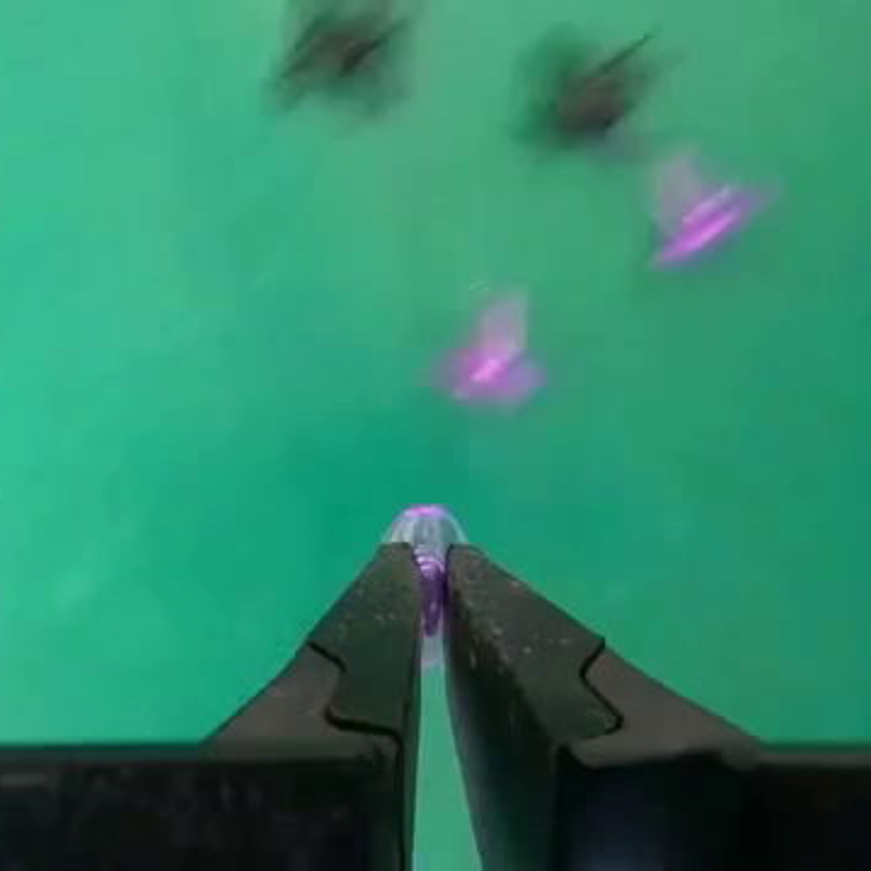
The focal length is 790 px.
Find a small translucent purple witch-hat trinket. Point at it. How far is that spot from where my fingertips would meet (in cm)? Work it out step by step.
Where the fingertips would meet: pixel (432, 579), depth ≈ 11.0 cm
Small translucent purple witch-hat trinket: pixel (705, 209), depth ≈ 17.3 cm
Forward = object depth − fingertip depth = 17.3 − 11.0 = 6.3 cm
Right of the fingertips ≈ 6.7 cm
Down from the fingertips ≈ -7.1 cm
Straight-line distance = √(forward² + right² + down²) = √(6.3² + 6.7² + (-7.1)²) = 11.6 cm
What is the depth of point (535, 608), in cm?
8.5
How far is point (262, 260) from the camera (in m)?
0.174
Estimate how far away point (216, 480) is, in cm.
17.5
